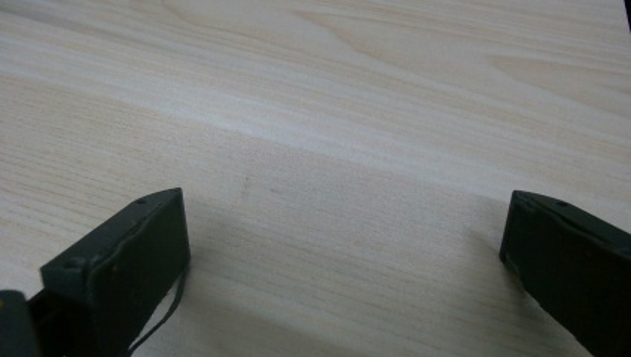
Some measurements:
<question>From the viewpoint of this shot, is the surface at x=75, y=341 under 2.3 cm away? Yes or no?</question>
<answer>No.</answer>
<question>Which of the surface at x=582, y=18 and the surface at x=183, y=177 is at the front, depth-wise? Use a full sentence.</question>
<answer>In the depth comparison of the surface at x=582, y=18 and the surface at x=183, y=177, the closer one is the surface at x=183, y=177.</answer>
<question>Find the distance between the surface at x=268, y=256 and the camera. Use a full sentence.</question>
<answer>The surface at x=268, y=256 lies at roughly 9.6 cm from the camera.</answer>
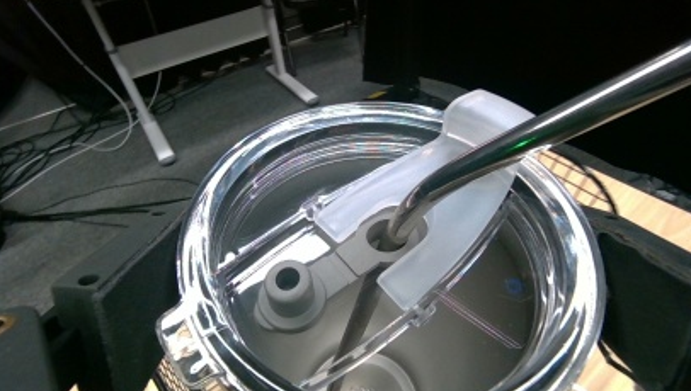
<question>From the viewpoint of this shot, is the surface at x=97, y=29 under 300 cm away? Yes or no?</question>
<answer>Yes.</answer>
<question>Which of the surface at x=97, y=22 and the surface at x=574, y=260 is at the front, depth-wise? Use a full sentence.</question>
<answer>In the depth comparison of the surface at x=97, y=22 and the surface at x=574, y=260, the closer one is the surface at x=574, y=260.</answer>
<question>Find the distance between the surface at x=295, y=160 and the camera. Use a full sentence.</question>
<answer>The surface at x=295, y=160 lies at roughly 11.9 cm from the camera.</answer>
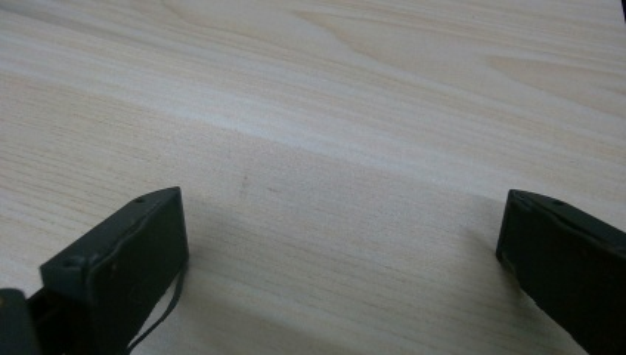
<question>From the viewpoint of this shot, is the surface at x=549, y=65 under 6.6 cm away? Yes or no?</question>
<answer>No.</answer>
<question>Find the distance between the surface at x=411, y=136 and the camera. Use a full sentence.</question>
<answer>The surface at x=411, y=136 lies at roughly 11.5 cm from the camera.</answer>
